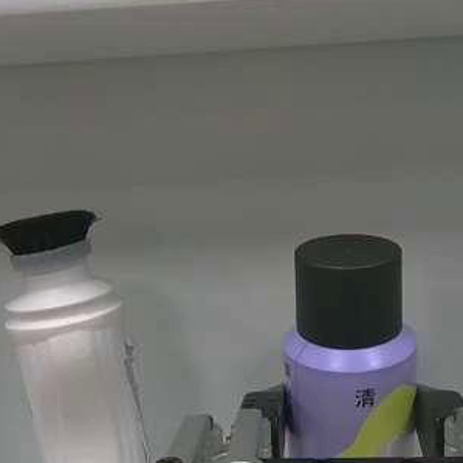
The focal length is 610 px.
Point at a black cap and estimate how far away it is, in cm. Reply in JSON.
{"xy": [47, 233], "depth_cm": 19.8}
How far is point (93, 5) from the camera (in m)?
0.159
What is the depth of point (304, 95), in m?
0.256
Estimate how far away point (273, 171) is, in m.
0.262
